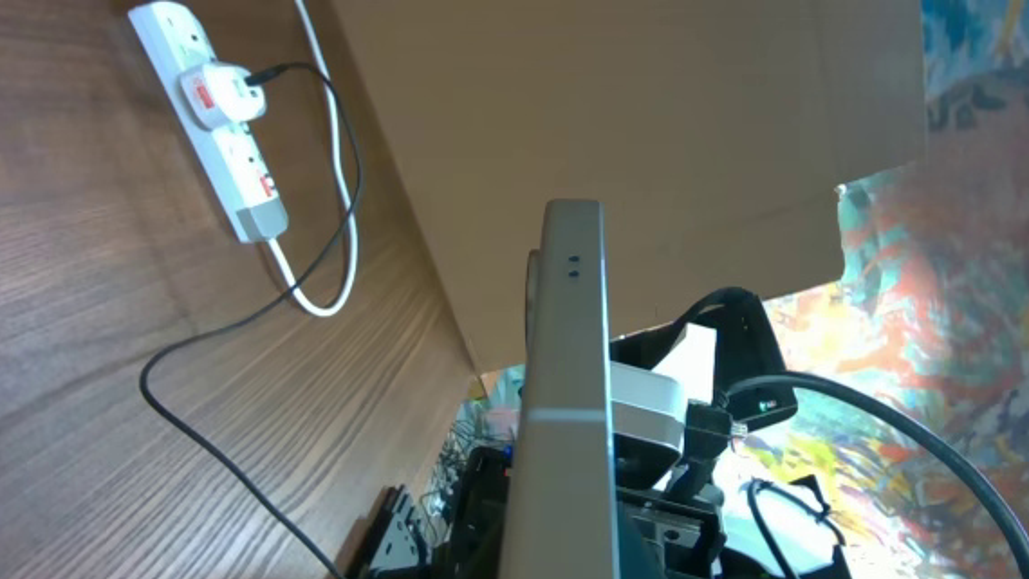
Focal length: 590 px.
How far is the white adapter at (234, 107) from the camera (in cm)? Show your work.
True size ≈ 7.1 cm
Opposite edges: (187, 131), (263, 94)
Size in the image = sqrt((263 - 187)^2 + (131 - 94)^2) = 85 px
Depth = focal length * true size / size in the image = 590 * 7.1 / 85 = 49.3 cm
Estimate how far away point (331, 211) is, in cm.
70.1
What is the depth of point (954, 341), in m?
2.555
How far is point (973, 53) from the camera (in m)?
2.175
